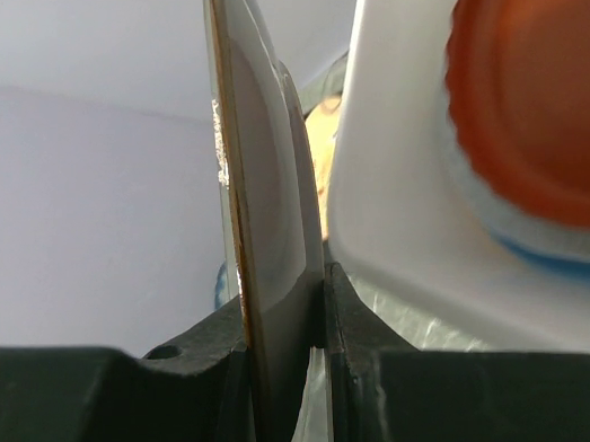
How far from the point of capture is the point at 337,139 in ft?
0.867

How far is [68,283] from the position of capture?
0.861 metres

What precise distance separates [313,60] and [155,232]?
489 millimetres

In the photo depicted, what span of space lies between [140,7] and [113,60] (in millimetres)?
184

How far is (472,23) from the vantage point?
0.220 meters

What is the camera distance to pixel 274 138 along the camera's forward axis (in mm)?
105

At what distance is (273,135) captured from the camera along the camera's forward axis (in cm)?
10.4

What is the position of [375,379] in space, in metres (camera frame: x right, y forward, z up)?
(0.006, 0.034, -0.012)

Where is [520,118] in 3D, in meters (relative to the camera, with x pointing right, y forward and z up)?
(0.104, 0.197, 0.047)

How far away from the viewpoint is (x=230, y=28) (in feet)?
0.275

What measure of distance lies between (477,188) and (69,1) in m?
0.556

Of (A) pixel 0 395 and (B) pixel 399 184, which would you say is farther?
(B) pixel 399 184

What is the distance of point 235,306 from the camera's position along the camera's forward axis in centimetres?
10.0

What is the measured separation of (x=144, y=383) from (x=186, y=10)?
60.6 cm

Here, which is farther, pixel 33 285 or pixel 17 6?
pixel 33 285

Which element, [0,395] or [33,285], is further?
[33,285]

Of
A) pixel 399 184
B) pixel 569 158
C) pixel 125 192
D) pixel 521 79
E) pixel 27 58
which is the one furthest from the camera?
pixel 125 192

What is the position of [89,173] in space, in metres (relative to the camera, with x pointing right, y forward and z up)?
(-0.402, 0.886, 0.094)

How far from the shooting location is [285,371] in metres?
0.096

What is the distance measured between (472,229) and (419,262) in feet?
0.152

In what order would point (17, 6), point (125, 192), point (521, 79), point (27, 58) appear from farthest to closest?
point (125, 192), point (27, 58), point (17, 6), point (521, 79)

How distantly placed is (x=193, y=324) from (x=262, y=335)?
35.77 inches

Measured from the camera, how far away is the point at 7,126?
83.4 centimetres
